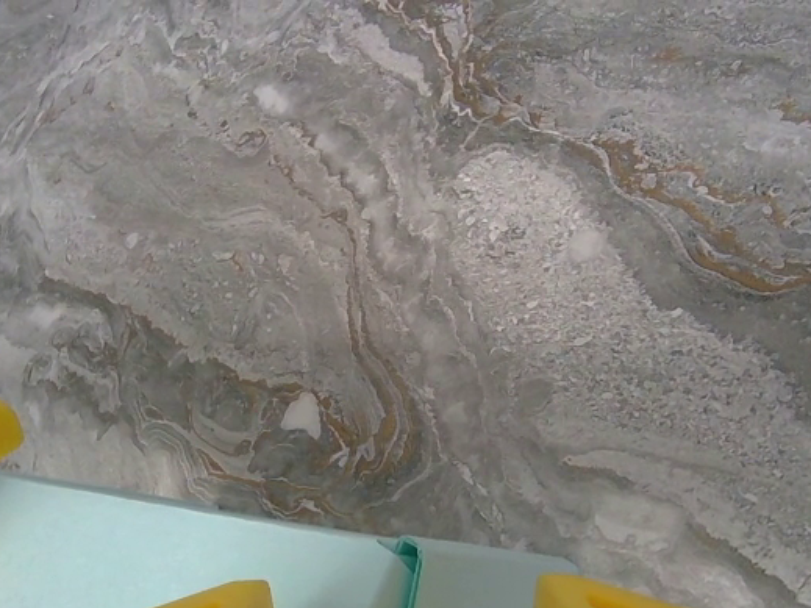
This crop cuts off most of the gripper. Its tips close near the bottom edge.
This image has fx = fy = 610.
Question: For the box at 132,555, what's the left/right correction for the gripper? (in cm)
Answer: Estimate: 5.4 centimeters to the left.

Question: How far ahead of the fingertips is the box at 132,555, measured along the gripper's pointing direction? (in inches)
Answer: It's 1.0 inches.

